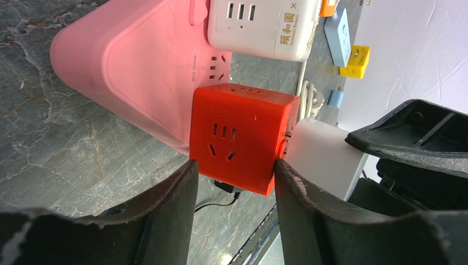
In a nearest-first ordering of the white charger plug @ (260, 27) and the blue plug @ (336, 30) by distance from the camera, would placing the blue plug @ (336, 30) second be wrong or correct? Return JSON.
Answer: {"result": "correct"}
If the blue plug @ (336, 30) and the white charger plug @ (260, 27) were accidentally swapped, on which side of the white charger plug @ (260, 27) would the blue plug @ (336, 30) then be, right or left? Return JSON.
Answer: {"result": "left"}
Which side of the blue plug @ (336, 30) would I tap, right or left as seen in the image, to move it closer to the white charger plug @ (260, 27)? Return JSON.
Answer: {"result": "right"}
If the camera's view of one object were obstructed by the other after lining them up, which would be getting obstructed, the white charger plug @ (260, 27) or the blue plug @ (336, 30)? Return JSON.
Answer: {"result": "the blue plug"}
